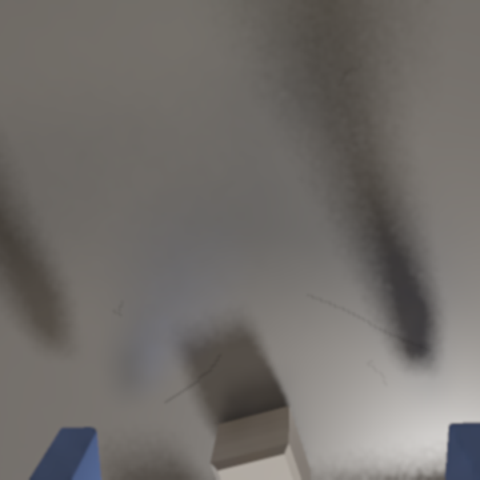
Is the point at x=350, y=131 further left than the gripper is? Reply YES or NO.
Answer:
NO.
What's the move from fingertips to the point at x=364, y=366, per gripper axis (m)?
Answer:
0.02 meters right, 0.01 meters up, 0.01 meters forward.
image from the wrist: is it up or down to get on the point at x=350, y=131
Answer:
Up.
